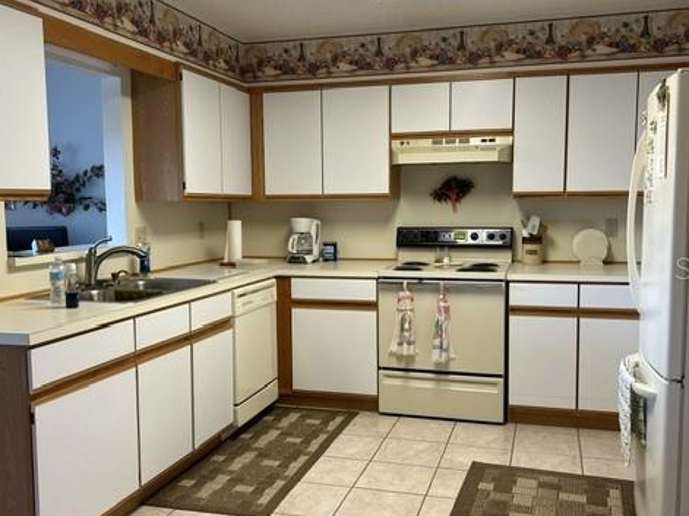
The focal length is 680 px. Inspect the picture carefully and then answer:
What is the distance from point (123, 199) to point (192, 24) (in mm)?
1134

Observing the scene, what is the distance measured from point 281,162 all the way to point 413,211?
0.96 m

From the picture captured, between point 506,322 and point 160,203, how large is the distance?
7.11 feet

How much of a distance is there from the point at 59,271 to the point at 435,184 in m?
2.62

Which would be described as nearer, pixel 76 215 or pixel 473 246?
pixel 473 246

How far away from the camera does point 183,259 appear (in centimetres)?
436

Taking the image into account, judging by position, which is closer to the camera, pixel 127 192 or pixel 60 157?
pixel 127 192

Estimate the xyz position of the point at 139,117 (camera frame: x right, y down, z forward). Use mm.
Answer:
(-1153, -790, 3845)

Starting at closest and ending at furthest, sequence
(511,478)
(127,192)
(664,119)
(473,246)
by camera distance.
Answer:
(664,119)
(511,478)
(127,192)
(473,246)

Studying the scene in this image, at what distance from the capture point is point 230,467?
11.1 ft

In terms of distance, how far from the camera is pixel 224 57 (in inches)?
173

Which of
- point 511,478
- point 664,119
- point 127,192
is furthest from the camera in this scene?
point 127,192

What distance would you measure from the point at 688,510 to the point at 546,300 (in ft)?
5.52

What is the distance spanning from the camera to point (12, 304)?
2778 mm

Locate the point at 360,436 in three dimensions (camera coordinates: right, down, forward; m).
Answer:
(0.09, 1.00, 3.81)

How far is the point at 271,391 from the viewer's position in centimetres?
420

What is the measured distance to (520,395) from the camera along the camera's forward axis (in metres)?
3.95

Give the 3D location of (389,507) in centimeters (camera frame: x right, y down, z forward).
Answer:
(20, 108, 292)

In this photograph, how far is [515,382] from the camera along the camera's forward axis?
3944 millimetres

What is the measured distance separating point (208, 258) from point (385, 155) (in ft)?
4.64

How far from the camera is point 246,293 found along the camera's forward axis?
3.84 metres

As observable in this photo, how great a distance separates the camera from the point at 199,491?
3086 mm

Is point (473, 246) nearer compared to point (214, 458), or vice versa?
point (214, 458)
